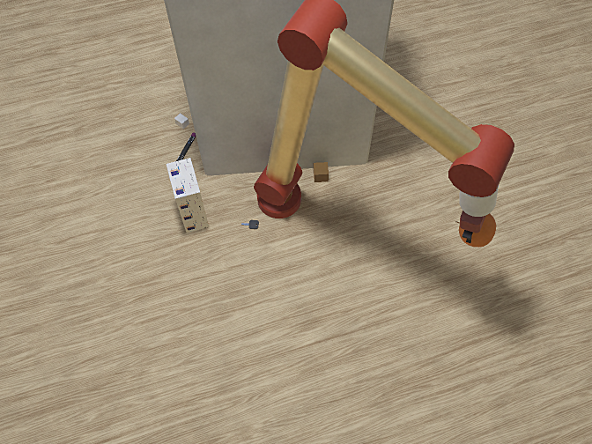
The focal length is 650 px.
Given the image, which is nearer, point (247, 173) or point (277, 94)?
point (277, 94)

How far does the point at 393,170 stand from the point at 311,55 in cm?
71.7

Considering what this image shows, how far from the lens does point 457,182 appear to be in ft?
3.813

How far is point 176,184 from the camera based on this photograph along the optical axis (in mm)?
1545

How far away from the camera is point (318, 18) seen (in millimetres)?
1094

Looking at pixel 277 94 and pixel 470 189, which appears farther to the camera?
pixel 277 94

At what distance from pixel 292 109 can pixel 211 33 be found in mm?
226

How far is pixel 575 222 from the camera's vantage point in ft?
5.542

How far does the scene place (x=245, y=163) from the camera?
172.7cm

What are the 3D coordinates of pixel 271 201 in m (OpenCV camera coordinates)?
(-0.061, -0.052, 1.642)

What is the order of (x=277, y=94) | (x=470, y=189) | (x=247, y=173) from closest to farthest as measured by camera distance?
(x=470, y=189) < (x=277, y=94) < (x=247, y=173)

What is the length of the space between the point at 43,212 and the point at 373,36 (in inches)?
38.16

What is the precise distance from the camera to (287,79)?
1233 millimetres

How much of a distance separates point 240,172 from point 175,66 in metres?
0.436

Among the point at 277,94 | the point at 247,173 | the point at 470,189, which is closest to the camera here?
the point at 470,189

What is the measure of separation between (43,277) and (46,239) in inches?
4.19

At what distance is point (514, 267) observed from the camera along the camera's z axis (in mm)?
1628

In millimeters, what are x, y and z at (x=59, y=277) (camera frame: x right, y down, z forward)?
(-587, 139, 1623)

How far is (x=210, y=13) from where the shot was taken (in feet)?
4.147

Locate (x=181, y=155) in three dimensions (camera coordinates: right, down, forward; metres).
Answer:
(-0.314, -0.182, 1.780)

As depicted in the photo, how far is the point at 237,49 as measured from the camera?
1356 mm

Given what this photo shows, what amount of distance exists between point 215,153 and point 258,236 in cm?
24.1
